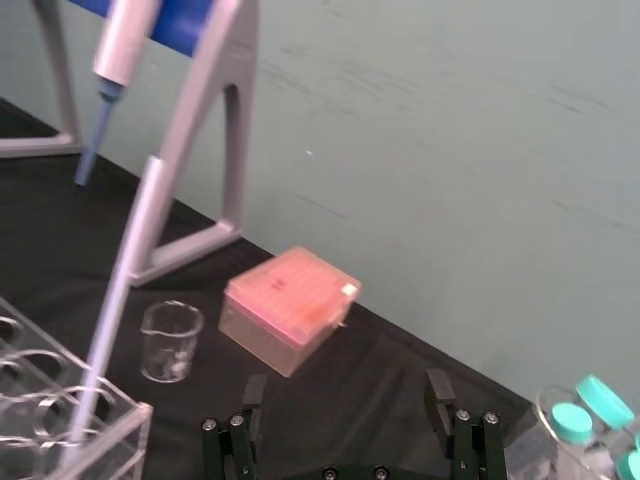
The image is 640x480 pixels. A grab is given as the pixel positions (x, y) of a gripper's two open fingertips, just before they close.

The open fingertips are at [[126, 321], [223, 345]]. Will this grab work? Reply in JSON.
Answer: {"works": true}

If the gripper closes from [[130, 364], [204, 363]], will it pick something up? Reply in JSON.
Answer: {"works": true}

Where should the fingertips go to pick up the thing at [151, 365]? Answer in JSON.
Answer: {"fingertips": [[125, 343], [209, 352]]}

